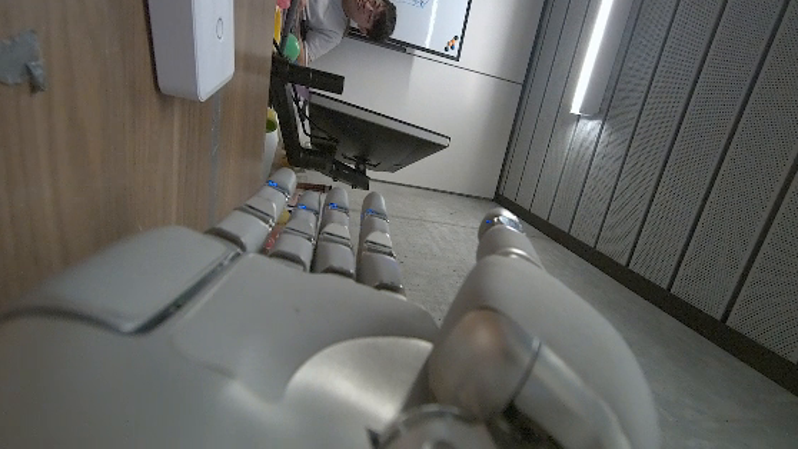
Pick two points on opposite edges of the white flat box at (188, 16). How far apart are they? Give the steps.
True size ≈ 6.0 cm
Opposite edges: (149, 18), (233, 15)
Size in the image = √((233 − 149)² + (18 − 15)²) = 84 px
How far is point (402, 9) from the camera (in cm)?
188.5
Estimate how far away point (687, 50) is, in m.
1.330
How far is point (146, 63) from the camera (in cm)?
19.8
